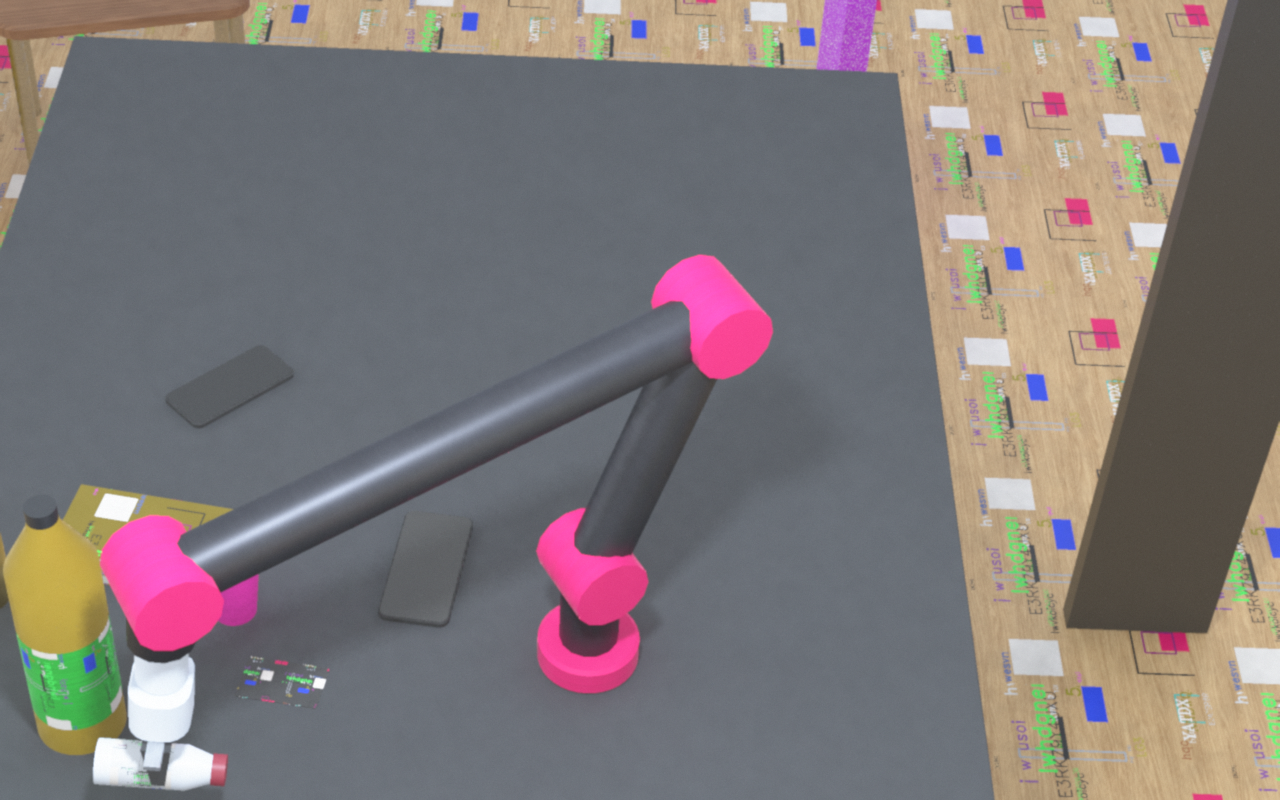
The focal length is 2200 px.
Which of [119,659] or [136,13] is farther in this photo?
[136,13]

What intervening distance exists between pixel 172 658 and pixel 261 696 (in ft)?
1.057

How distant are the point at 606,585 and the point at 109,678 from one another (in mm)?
494

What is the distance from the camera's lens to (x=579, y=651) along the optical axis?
7.444 ft

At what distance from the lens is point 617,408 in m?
2.598

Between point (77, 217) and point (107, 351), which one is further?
point (77, 217)

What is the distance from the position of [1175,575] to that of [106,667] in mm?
1856

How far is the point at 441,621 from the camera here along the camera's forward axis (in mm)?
2333

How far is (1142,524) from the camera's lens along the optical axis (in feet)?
10.952

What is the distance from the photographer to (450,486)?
2.491 m

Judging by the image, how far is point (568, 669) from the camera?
2261 millimetres

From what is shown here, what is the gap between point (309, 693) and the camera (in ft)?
7.426

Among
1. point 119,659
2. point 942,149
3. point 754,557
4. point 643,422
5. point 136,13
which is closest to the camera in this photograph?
point 643,422

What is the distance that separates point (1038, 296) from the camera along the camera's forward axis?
161.64 inches

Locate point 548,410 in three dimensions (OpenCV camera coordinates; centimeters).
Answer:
(-8.3, 0.9, 199.4)

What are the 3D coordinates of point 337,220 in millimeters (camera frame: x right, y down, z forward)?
(-388, -230, 2829)

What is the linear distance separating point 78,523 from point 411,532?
36.1 cm
